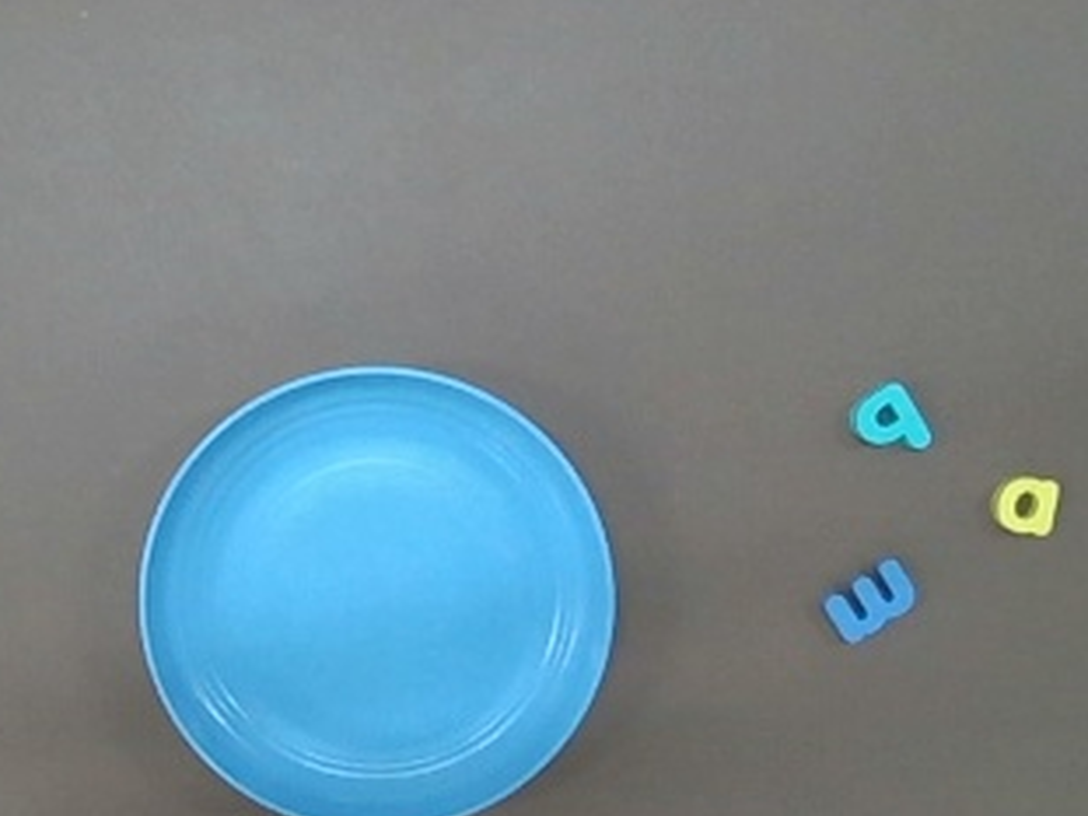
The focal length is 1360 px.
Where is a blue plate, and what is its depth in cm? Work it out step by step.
Position in the image: (376, 586)
Opposite edges: (141, 600), (613, 600)
Apparent span = 613 - 141 = 472 px
Real span ≈ 19.6 cm
Distance = focal length * real span / apparent span = 1360 * 19.6 / 472 = 56.5 cm
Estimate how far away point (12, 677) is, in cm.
59.3
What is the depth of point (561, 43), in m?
0.556
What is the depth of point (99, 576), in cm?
58.7
